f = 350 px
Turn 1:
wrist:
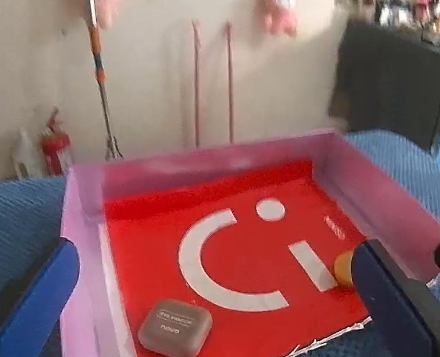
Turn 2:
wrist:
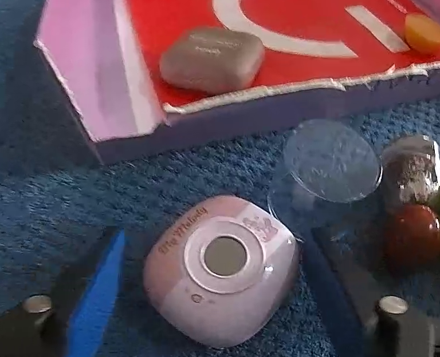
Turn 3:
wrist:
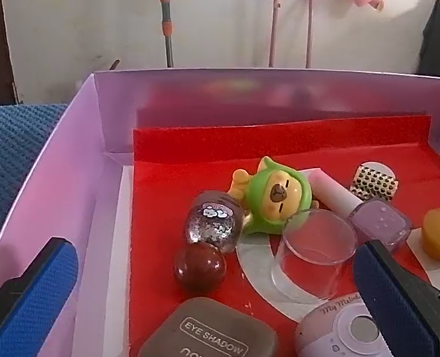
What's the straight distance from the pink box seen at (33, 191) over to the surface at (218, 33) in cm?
Best guess: 125.1 centimeters.
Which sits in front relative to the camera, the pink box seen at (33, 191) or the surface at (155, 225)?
I'd say the pink box seen at (33, 191).
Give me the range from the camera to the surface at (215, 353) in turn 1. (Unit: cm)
Its depth is about 25.2 centimeters.
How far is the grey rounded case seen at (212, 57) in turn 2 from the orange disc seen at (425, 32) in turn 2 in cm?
Best guess: 16.8 centimeters.
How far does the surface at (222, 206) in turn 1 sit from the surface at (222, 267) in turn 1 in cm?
8.7 centimeters or so.
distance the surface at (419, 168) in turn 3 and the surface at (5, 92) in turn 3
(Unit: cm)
approx 142.6 centimeters
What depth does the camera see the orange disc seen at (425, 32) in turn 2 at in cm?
Maybe 21.2 centimeters.
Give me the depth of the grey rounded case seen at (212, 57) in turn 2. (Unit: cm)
17.0 centimeters, roughly.
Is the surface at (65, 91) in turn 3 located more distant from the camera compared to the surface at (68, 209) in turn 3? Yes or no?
yes
